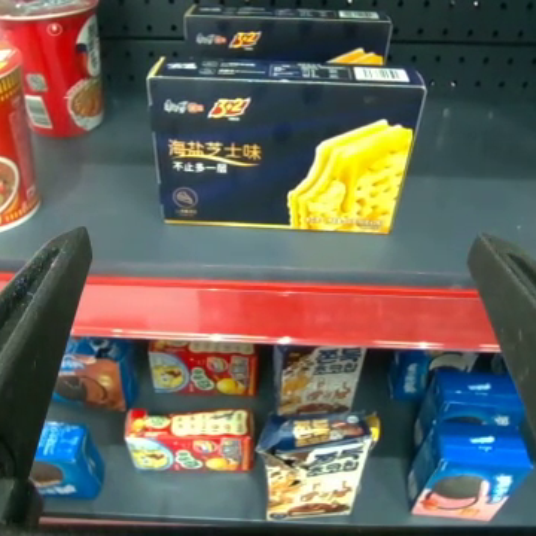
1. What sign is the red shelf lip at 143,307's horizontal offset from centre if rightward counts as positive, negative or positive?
Negative.
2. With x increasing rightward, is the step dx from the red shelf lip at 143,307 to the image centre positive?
Yes.
